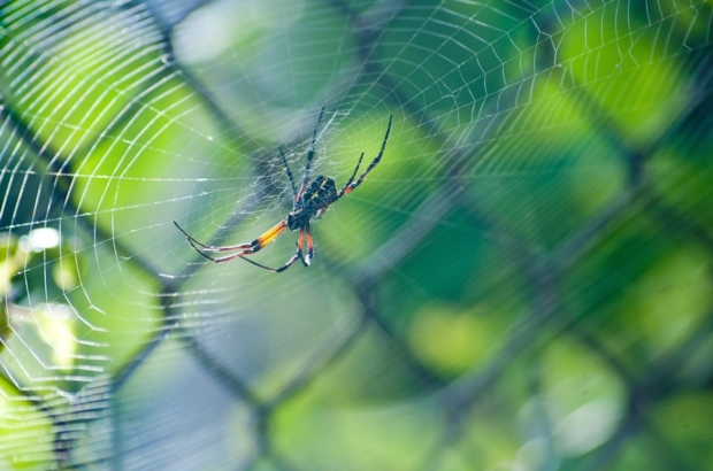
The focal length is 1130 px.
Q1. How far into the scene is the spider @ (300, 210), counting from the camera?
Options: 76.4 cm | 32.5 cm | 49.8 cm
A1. 32.5 cm

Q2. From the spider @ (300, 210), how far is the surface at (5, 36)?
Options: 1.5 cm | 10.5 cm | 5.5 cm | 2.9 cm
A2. 10.5 cm

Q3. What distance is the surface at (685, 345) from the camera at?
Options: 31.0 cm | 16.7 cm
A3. 31.0 cm

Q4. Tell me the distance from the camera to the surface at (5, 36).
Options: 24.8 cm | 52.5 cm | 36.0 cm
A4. 24.8 cm

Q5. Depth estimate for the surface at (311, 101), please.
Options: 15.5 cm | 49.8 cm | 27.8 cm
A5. 27.8 cm

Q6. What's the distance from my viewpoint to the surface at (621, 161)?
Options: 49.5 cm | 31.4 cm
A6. 31.4 cm

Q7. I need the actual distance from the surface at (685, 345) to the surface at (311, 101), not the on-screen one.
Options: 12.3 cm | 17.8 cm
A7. 12.3 cm

